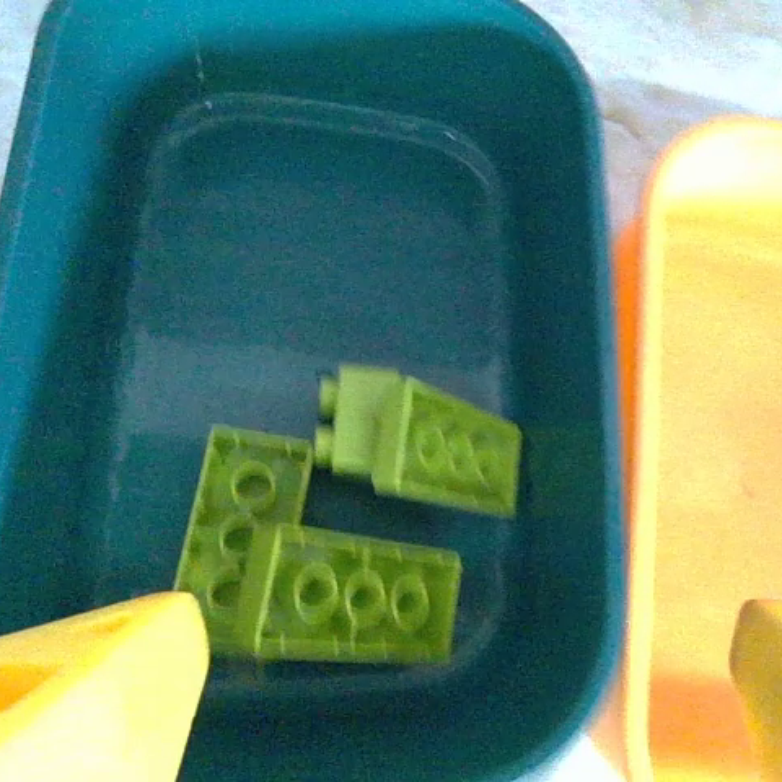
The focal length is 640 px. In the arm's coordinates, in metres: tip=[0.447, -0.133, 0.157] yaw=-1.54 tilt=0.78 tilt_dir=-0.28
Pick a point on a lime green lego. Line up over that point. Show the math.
Lime green lego: at (328, 595)
Spot straight below the gripper: (368, 605)
Error right in the image ≈ -0.013 m
Error up in the image ≈ 0.003 m
Image right, in the arm's axes = (cos(yaw), sin(yaw)) = (cos(-1.54), sin(-1.54)) = (0.031, -1.000)
Image up, in the arm's axes = (-sin(yaw), cos(yaw)) = (1.000, 0.031)
Move = error right × image right + error up × image up = -0.013 × (0.031, -1.000) + 0.003 × (1.000, 0.031) = (0.003, 0.013) m
Goal = tip + move = (0.447, -0.133) + (0.003, 0.013) = (0.450, -0.120) m
Distance to move = √(0.003² + 0.013²) = 0.013 m
Lined up already (within 0.02 m)? 0.013 < 0.02, so yes
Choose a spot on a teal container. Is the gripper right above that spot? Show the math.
Teal container: at (263, 194)
Spot straight below the gripper: (368, 605)
Error right in the image ≈ -0.043 m
Error up in the image ≈ 0.146 m
Image right, in the arm's axes = (cos(yaw), sin(yaw)) = (cos(-1.54), sin(-1.54)) = (0.031, -1.000)
Image up, in the arm's axes = (-sin(yaw), cos(yaw)) = (1.000, 0.031)
Move = error right × image right + error up × image up = -0.043 × (0.031, -1.000) + 0.146 × (1.000, 0.031) = (0.145, 0.048) m
Goal = tip + move = (0.447, -0.133) + (0.145, 0.048) = (0.592, -0.085) m
Distance to move = √(0.145² + 0.048²) = 0.153 m
Lined up (within 0.02 m)? 0.153 ≥ 0.02, so no
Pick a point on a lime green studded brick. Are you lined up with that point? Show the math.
Lime green studded brick: at (447, 452)
Spot straight below the gripper: (368, 605)
Error right in the image ≈ 0.021 m
Error up in the image ≈ 0.046 m
Image right, in the arm's axes = (cos(yaw), sin(yaw)) = (cos(-1.54), sin(-1.54)) = (0.031, -1.000)
Image up, in the arm's axes = (-sin(yaw), cos(yaw)) = (1.000, 0.031)
Move = error right × image right + error up × image up = 0.021 × (0.031, -1.000) + 0.046 × (1.000, 0.031) = (0.047, -0.020) m
Goal = tip + move = (0.447, -0.133) + (0.047, -0.020) = (0.494, -0.153) m
Distance to move = √(0.047² + (-0.020)²) = 0.051 m
Lined up (within 0.02 m)? 0.051 ≥ 0.02, so no
